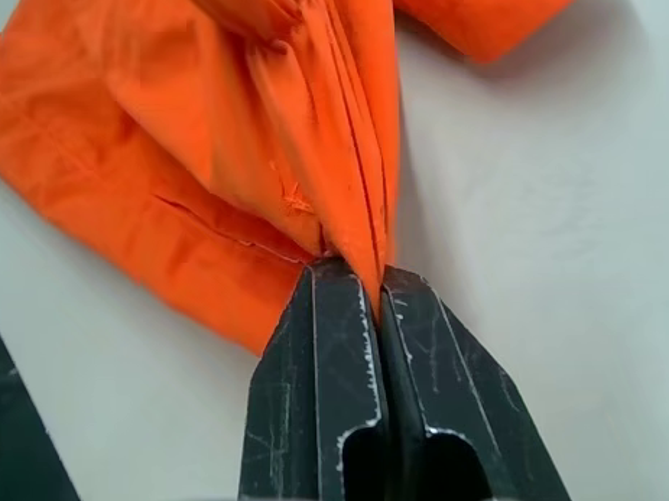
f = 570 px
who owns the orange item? Can't tell who owns it from the photo.
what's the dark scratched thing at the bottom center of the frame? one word Gripper
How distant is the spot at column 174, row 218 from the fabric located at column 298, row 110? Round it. ~4 inches
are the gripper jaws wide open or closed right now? They're closed, pinching what's between them.
